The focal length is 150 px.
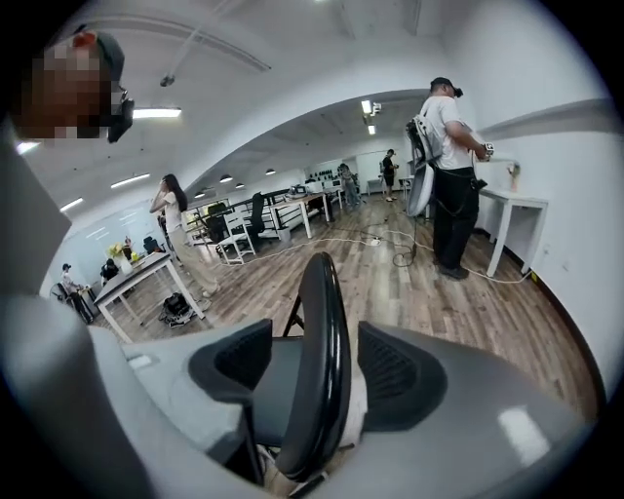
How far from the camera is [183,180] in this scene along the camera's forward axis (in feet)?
12.733

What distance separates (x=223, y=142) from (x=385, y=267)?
13.754ft

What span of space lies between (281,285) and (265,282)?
0.252m

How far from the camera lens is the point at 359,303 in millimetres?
1147

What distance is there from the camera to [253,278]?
188.9 centimetres

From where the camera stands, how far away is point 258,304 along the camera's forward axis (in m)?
1.381

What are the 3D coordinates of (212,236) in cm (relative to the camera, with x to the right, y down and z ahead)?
(-217.5, -27.3, 278.8)

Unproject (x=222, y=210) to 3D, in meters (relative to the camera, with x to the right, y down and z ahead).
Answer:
(-1.766, -0.763, 2.554)

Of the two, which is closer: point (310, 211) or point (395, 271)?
point (395, 271)

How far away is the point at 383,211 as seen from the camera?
3.657 m

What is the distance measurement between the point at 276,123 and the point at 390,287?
3160 mm

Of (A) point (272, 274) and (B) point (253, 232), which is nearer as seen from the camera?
(A) point (272, 274)

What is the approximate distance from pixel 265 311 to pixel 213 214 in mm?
2246

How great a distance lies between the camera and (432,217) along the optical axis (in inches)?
94.31

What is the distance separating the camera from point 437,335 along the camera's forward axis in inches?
27.17

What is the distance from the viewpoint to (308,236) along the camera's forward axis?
2.853 m

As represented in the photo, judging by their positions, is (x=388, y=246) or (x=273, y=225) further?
(x=273, y=225)
